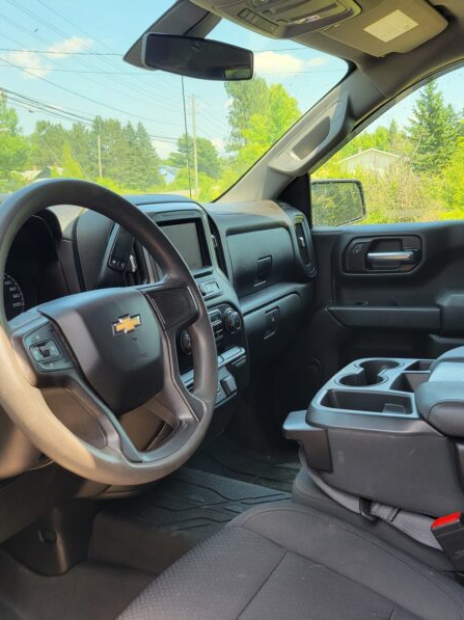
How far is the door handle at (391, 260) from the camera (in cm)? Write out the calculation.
Edge pixels: (366, 260), (415, 257)
Actual size ≈ 14.5 cm
Apparent size = √((415 - 366)² + (260 - 257)²) = 49 px
Focal length ≈ 620 px
Depth = focal length × actual size / apparent size = 620 × 14.5 / 49 = 183.5 cm
